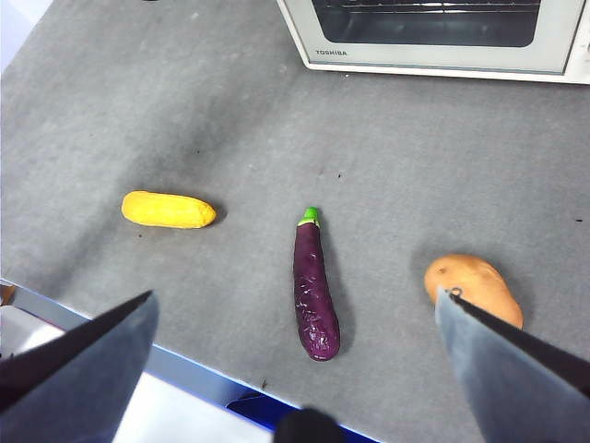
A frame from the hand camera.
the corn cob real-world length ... 12.5 centimetres.
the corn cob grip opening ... 4.0 centimetres.
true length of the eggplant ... 15.2 centimetres.
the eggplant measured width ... 3.6 centimetres.
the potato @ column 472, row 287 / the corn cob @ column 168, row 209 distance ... 35.0 centimetres.
